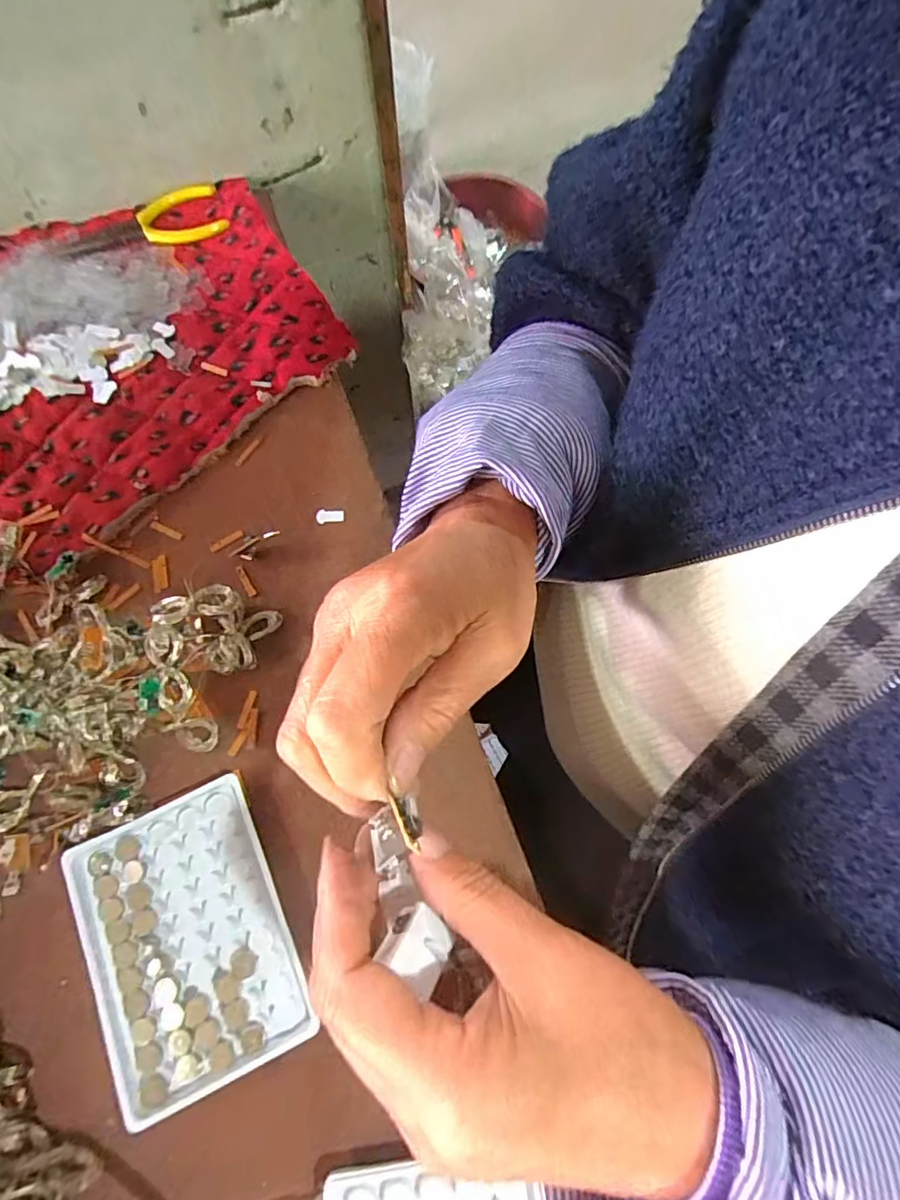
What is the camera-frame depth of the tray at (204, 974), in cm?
27.7
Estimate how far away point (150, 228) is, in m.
0.413
